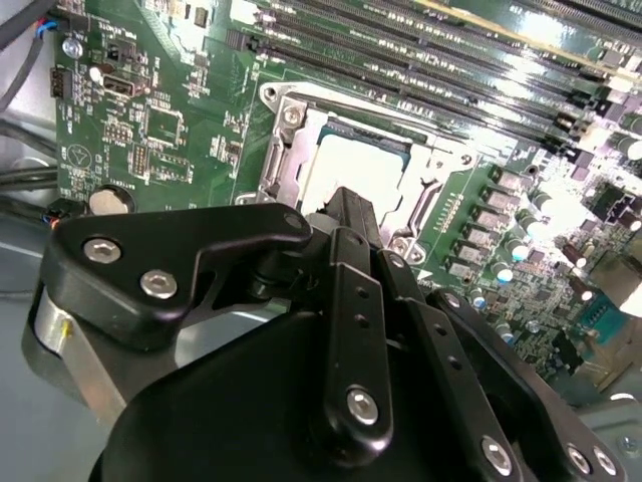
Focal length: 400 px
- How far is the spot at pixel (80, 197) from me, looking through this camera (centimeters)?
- Roughly 20.8 centimeters.
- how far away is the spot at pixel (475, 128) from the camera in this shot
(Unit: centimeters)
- 17.6 centimeters from the camera.
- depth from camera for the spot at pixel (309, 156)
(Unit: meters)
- The spot at pixel (309, 156) sits about 0.181 meters away.
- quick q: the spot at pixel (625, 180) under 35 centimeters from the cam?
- Yes.
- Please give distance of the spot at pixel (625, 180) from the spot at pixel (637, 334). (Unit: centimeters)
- Roughly 7.9 centimeters in a straight line.
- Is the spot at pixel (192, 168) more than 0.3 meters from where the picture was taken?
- No.
